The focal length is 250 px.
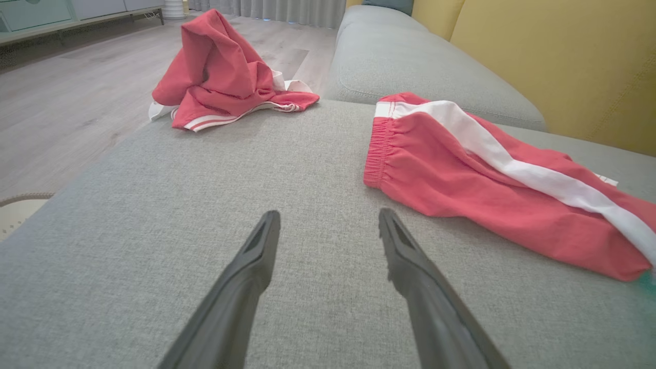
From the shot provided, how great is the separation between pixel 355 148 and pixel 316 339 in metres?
0.20

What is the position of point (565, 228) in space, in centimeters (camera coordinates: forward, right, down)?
(19.2, 18.9, 2.6)

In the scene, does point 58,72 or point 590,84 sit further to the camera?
point 58,72

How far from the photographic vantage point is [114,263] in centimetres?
16.7

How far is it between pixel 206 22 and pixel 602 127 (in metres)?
0.79

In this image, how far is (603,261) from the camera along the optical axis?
183mm

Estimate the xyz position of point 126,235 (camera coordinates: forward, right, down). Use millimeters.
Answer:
(183, -151, 30)

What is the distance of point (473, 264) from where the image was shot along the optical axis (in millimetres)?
188

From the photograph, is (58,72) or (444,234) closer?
(444,234)

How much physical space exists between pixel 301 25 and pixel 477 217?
368.2cm

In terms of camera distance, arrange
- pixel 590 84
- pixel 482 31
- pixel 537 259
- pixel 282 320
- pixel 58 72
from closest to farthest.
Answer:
1. pixel 282 320
2. pixel 537 259
3. pixel 590 84
4. pixel 482 31
5. pixel 58 72

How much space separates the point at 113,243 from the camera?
177 mm

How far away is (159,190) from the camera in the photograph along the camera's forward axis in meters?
0.22

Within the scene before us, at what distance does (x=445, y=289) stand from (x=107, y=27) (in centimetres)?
320.6

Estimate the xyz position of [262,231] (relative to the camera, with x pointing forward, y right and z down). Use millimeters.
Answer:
(91, -24, 13)

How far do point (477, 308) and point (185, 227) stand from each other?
217 millimetres

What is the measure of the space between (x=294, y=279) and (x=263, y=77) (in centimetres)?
27.3

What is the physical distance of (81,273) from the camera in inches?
6.33

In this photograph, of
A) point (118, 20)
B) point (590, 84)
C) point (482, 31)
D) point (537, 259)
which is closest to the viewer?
point (537, 259)

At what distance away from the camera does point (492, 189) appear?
21.4 centimetres

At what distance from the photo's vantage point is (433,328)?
61mm

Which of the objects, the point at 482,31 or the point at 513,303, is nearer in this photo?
the point at 513,303

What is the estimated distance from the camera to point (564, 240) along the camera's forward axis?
0.624 ft
